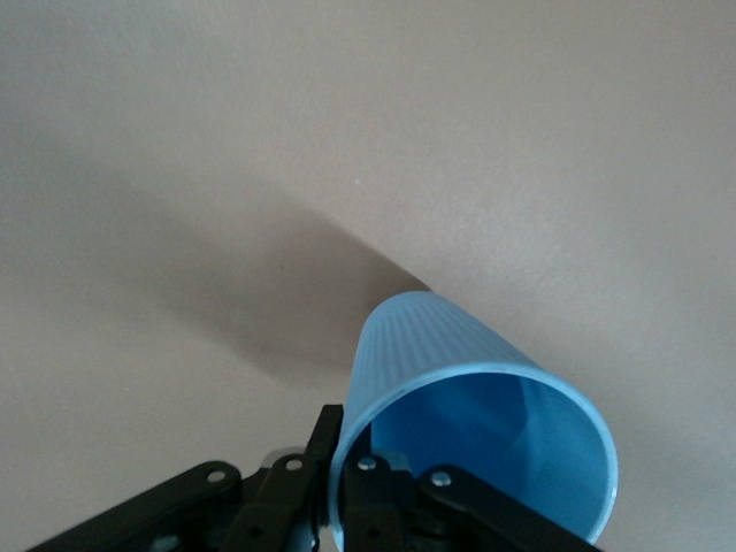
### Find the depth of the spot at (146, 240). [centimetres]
roughly 19.5 cm

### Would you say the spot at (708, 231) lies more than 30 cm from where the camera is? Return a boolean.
false

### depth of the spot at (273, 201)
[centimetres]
roughly 19.8 cm

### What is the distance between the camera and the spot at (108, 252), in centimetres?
roughly 19.4 cm

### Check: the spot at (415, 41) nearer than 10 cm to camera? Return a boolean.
false

